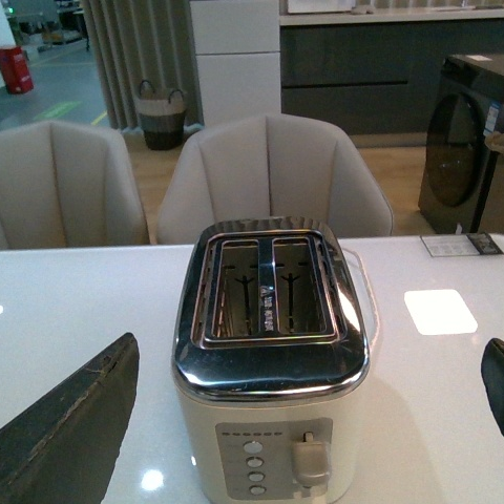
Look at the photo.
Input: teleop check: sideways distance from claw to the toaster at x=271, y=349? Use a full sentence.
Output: The side offset from the fingertips to the toaster at x=271, y=349 works out to 0.4 inches left.
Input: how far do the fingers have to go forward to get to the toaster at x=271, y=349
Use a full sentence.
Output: In the gripper's forward direction, the gap from the tips to the toaster at x=271, y=349 measures 6.1 inches.
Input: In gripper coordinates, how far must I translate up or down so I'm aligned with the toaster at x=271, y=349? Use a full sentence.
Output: The up/down move of the end effector in its own frame that lines it up with the toaster at x=271, y=349 is 5.6 inches down.
